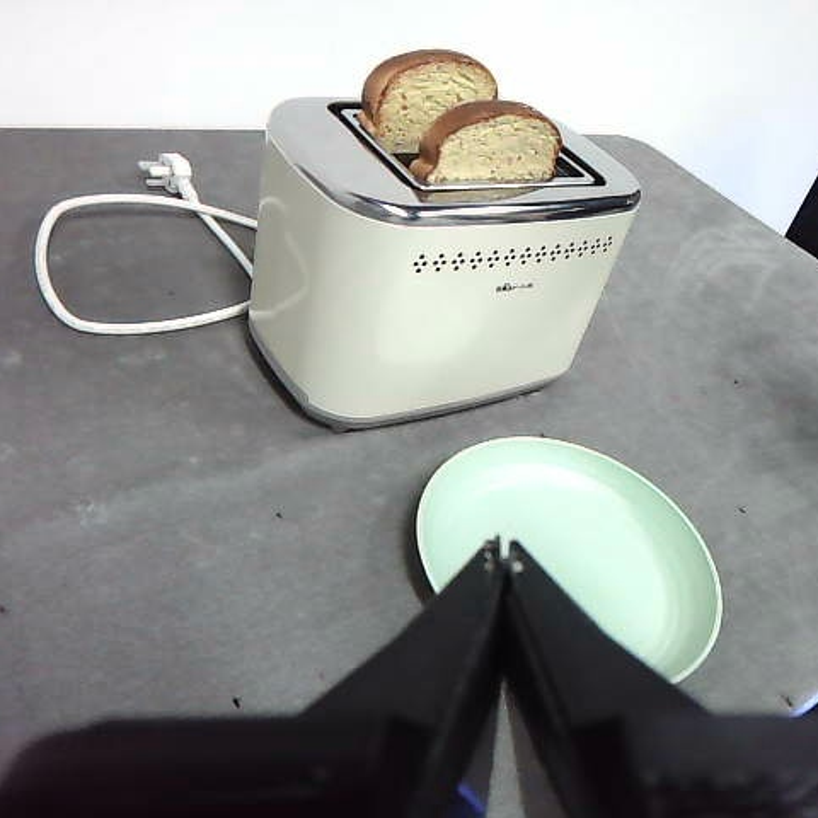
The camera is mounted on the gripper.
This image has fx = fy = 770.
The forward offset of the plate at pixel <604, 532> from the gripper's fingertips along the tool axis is 35 centimeters.
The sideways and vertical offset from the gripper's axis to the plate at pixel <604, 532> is 7 centimeters right and 19 centimeters down.
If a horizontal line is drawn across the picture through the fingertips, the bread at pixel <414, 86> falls above it.
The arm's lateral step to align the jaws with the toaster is 5 centimeters left.
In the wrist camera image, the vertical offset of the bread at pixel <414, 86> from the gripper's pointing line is 9 centimeters up.
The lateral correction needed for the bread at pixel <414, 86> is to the left.
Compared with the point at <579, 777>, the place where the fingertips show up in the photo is higher.
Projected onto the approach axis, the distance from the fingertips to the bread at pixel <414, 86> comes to 43 centimeters.
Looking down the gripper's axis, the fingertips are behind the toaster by 35 centimeters.
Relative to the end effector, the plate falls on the right.
